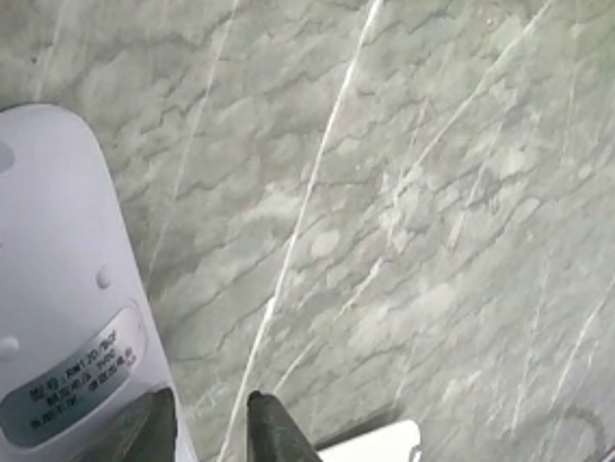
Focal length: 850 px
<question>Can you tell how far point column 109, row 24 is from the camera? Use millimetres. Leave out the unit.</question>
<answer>136</answer>
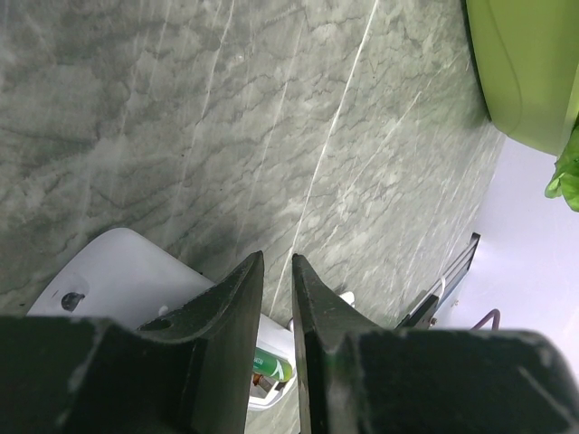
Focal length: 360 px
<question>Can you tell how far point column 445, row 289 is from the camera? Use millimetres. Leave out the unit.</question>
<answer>548</answer>
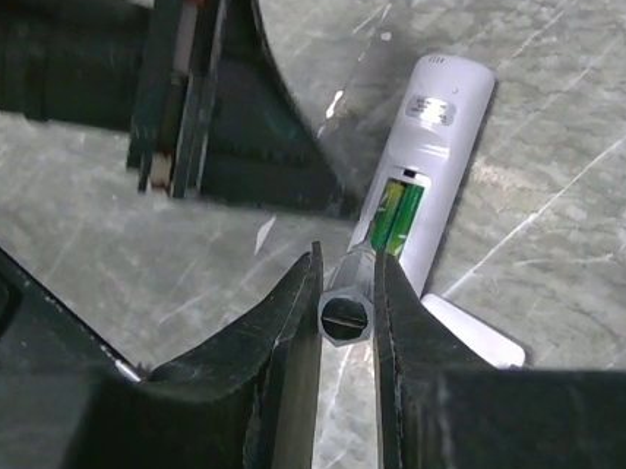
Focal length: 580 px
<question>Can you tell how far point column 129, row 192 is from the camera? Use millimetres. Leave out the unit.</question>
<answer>408</answer>
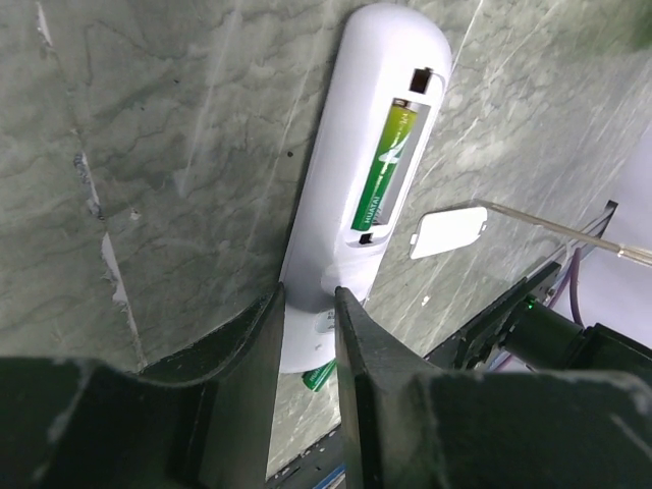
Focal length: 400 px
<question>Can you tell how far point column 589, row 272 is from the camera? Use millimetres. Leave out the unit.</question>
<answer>637</answer>
